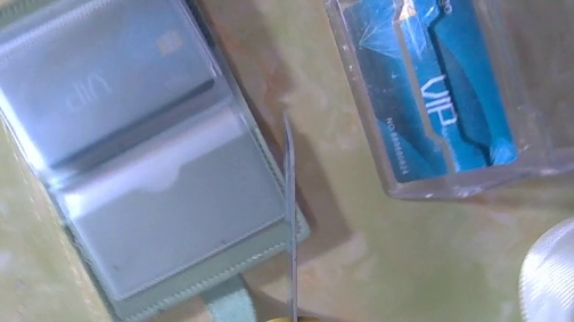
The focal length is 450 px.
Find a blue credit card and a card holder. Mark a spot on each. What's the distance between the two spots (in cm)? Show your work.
Blue credit card: pixel (417, 40), depth ≈ 18.6 cm
Card holder: pixel (108, 81), depth ≈ 19.8 cm
Gap in the image plane ≈ 13.6 cm
Depth gap = 19.8 - 18.6 = 1.2 cm
Total distance = √(gap in the image plane² + depth gap²) = √(13.6² + 1.2²) = 13.7 cm
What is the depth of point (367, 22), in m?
0.198
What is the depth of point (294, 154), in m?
0.216
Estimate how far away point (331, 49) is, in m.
0.215
